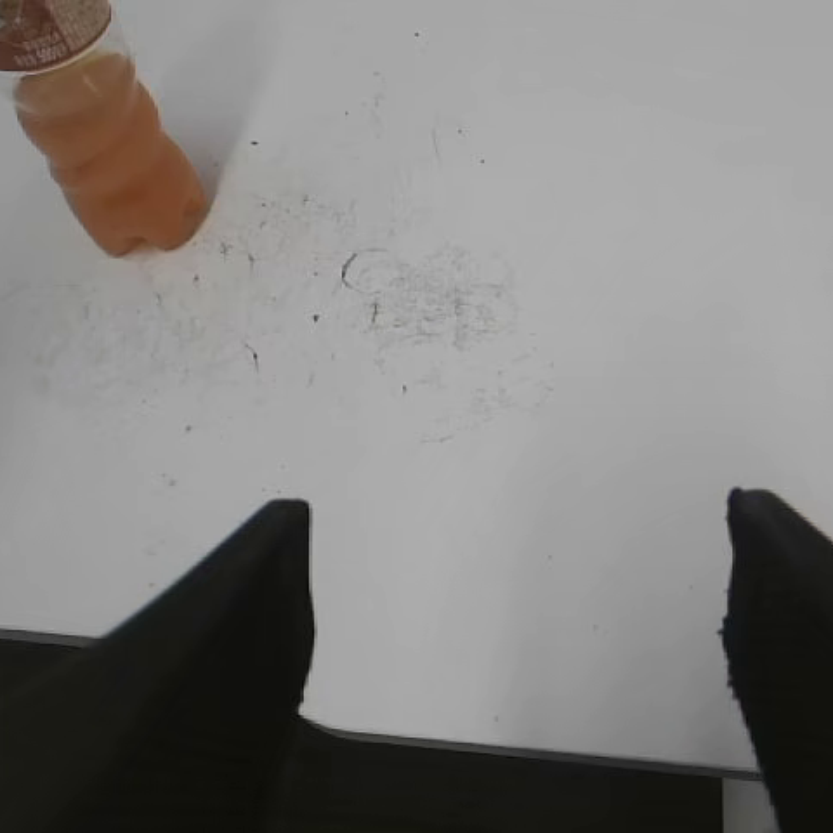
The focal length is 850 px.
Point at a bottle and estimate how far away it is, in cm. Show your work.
Pixel: (101, 137)
Edges: (34, 145), (145, 87)
Size in the image = sqrt((145 - 34)^2 + (145 - 87)^2) = 125 px
Real size: about 5.3 cm
Depth = focal length * real size / size in the image = 850 * 5.3 / 125 = 36.0 cm
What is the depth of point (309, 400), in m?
0.390
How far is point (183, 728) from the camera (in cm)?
7.7
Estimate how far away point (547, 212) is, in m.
0.451
